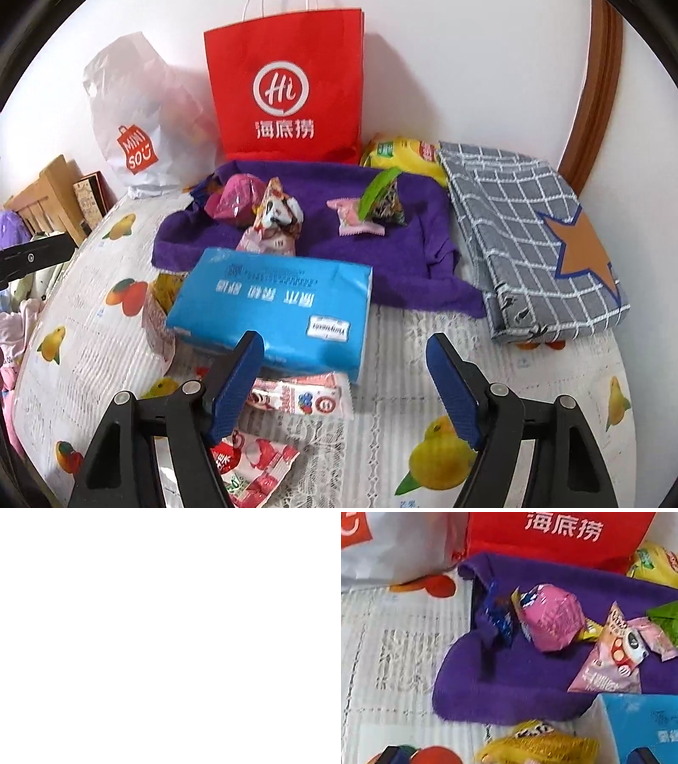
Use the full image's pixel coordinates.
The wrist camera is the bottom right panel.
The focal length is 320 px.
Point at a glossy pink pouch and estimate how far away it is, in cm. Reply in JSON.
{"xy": [550, 616], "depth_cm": 29.5}
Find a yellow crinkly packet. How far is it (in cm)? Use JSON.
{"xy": [544, 752], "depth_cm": 21.2}
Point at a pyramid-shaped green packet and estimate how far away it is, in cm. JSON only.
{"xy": [677, 616], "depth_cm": 34.4}
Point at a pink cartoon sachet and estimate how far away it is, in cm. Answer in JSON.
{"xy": [609, 663], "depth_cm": 28.6}
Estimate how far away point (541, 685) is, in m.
0.301
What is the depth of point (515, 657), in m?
0.318
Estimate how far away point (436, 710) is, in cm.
26.0
